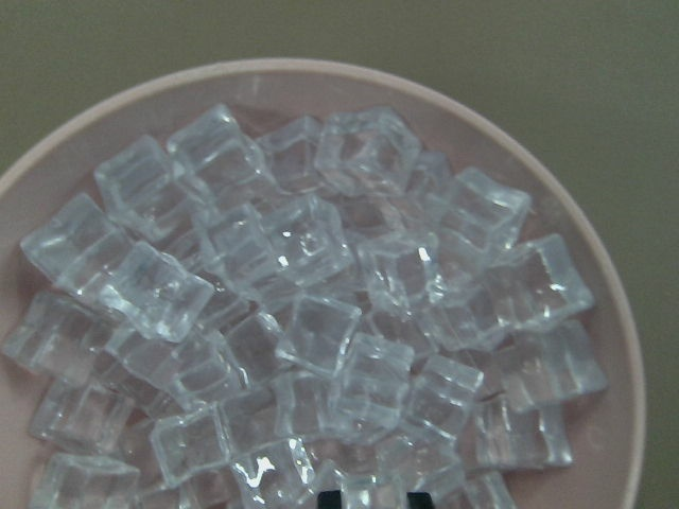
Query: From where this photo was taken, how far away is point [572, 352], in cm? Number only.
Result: 15
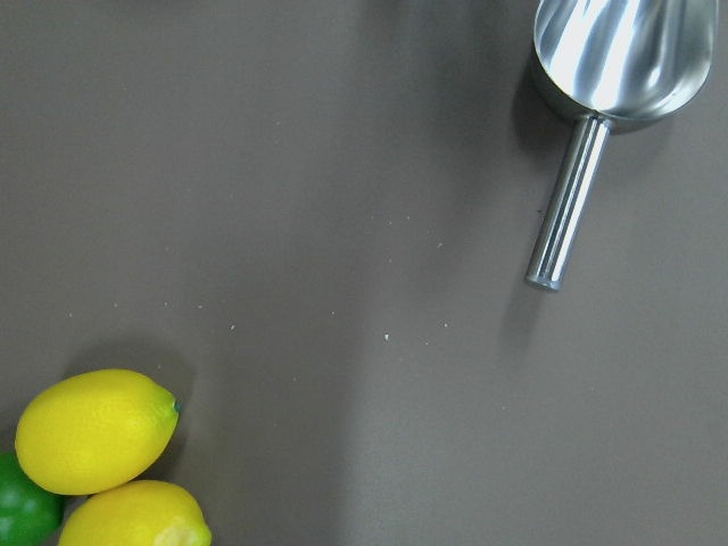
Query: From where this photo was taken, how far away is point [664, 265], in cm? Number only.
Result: 32
